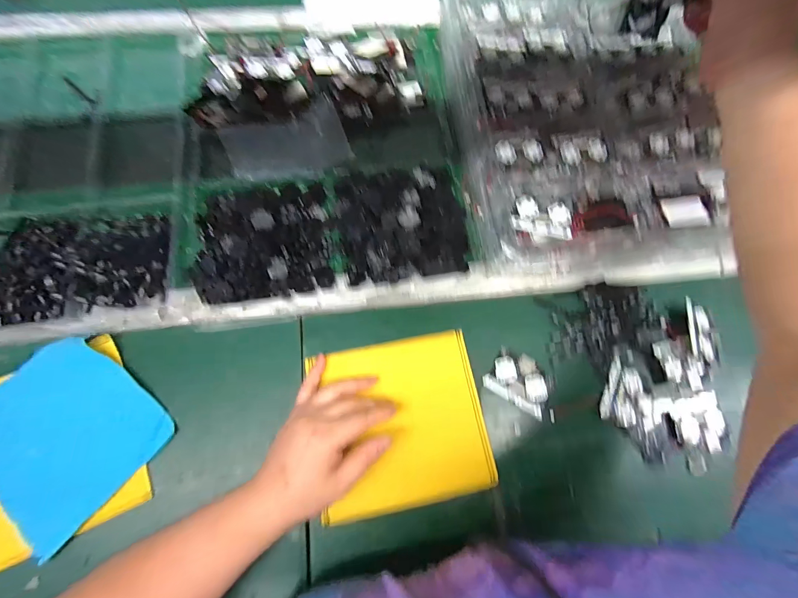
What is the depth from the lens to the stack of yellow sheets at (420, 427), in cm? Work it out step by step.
Edges: (321, 515), (498, 480)
True span across the line of sight ≈ 18.3 cm
Span in the image = √((498 − 321)² + (515 − 480)²) = 180 px
Focal length ≈ 340 px
Depth = focal length × true span / span in the image = 340 × 18.3 / 180 = 34.6 cm
